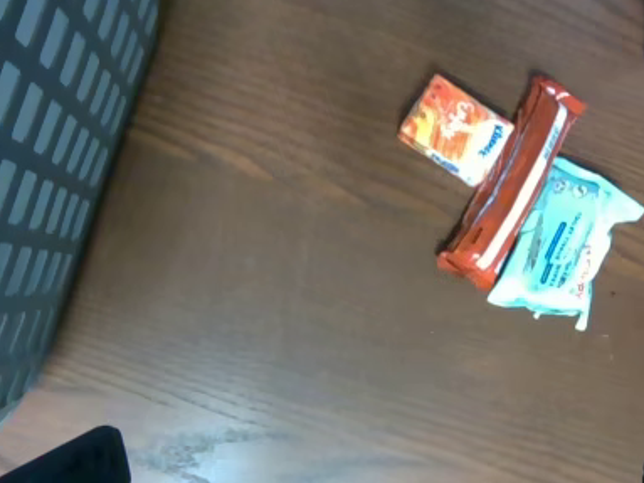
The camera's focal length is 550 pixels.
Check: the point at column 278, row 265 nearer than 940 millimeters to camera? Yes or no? Yes
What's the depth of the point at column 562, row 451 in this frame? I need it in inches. Approximately 16.2 inches.
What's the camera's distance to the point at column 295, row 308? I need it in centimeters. It's roughly 42.2 centimeters from the lens.
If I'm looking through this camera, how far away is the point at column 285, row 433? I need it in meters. Its depth is about 0.412 meters.
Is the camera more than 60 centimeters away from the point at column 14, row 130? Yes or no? No
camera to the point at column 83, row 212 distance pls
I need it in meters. It's roughly 0.376 meters from the lens.
